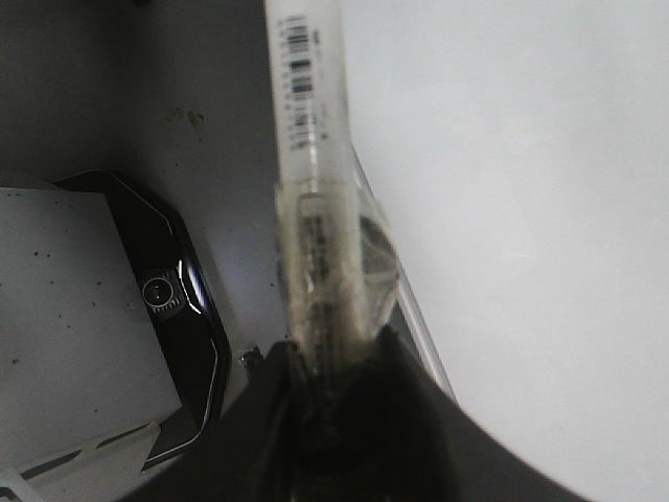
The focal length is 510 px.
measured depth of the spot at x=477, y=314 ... 369 mm.
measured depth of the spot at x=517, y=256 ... 337 mm.
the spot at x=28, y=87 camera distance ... 1047 mm.
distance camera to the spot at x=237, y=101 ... 1108 mm.
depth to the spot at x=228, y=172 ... 1090 mm.
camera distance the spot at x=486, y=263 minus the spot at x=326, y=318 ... 252 mm.
